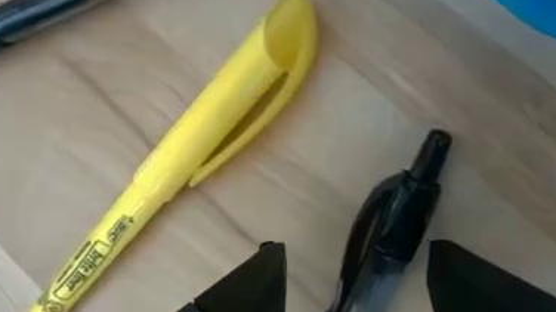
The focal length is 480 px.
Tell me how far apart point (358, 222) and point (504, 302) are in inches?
1.88

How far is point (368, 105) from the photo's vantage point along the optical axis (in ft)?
0.375

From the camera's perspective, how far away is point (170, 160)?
11.8 cm

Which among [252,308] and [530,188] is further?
[530,188]

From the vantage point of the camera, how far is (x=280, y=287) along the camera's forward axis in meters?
0.090

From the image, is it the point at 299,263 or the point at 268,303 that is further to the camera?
the point at 299,263

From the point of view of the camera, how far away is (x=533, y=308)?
0.219 feet

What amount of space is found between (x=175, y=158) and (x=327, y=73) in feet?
0.138

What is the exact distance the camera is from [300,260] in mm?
120

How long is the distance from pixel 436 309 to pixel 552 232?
0.033 meters

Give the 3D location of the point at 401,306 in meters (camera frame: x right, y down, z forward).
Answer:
(0.030, 0.036, 0.112)

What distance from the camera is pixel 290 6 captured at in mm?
110

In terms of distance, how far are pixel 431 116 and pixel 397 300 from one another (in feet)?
0.146

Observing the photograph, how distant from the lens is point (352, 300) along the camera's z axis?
112 millimetres

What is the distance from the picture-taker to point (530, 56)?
0.104 meters

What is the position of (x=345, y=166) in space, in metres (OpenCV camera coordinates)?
(0.017, 0.003, 0.116)

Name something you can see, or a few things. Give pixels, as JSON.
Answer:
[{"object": "yellow highlighter", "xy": [181, 161]}]
